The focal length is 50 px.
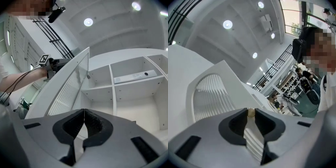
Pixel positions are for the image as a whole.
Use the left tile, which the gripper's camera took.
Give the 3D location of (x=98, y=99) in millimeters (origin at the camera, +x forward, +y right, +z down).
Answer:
(481, 145, 163)

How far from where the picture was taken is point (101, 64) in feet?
3.68

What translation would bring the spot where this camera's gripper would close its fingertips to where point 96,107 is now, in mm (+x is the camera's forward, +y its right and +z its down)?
(382, 136, 194)

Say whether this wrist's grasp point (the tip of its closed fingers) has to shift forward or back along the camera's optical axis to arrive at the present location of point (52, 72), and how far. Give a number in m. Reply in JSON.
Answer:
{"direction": "forward", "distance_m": 0.121}

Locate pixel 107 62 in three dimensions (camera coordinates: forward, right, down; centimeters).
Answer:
(103.5, 55.3, -49.7)

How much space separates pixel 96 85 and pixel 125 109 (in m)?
0.47

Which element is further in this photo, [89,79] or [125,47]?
[125,47]

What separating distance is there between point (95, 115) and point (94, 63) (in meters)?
1.52

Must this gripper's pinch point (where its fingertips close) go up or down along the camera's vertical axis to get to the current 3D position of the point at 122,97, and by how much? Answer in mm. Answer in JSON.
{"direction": "down", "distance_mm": 58}

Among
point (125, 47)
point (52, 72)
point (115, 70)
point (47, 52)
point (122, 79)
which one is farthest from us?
point (125, 47)

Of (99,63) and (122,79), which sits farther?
(99,63)

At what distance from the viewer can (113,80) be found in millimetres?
316

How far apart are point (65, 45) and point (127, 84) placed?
9.024ft

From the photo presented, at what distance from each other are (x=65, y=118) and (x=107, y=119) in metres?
0.06

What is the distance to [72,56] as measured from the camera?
2.28 metres

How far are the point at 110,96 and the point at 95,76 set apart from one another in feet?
1.17

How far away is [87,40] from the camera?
276.3cm

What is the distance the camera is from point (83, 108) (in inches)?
16.74

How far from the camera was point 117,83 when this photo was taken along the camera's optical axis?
291 millimetres

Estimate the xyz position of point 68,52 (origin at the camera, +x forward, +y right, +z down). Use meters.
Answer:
(2.151, -0.745, -1.575)

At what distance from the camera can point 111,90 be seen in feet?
1.04

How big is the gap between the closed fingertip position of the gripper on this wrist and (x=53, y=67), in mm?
251

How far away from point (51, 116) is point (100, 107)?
19.41 inches

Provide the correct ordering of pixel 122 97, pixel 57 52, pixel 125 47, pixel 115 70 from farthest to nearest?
pixel 125 47, pixel 57 52, pixel 115 70, pixel 122 97

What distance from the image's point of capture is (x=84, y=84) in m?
0.52

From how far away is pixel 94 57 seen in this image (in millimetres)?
1924

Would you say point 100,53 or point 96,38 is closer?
point 96,38
